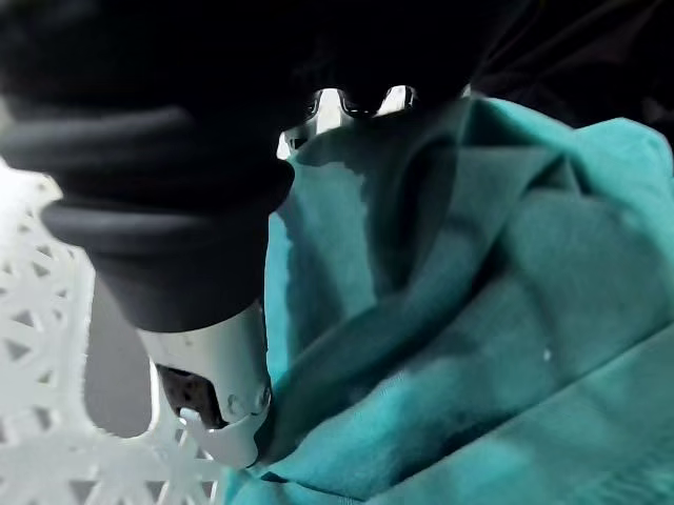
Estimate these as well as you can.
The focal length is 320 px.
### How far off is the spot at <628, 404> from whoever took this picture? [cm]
7.0 centimeters

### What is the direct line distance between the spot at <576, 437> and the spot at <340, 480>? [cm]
5.6 centimeters

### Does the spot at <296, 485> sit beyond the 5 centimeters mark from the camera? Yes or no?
yes

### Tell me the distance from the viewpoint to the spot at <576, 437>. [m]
0.072 meters

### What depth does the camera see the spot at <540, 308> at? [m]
0.077 meters

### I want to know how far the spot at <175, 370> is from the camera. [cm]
6.9 centimeters

